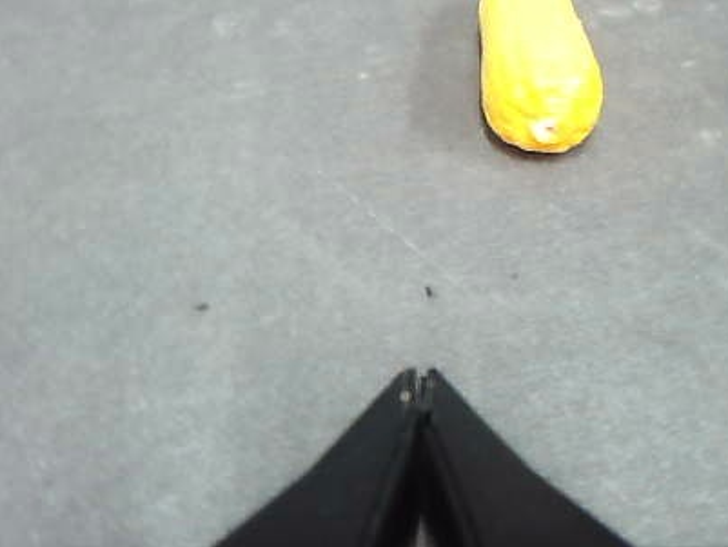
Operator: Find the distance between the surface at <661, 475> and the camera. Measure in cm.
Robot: 21.0 cm
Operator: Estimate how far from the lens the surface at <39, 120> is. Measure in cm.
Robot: 35.2 cm
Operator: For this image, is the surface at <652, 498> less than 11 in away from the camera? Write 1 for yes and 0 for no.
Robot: 1
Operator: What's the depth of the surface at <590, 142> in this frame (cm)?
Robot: 31.2 cm
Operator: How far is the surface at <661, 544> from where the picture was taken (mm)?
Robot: 197 mm
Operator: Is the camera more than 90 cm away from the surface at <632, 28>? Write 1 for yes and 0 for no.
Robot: 0
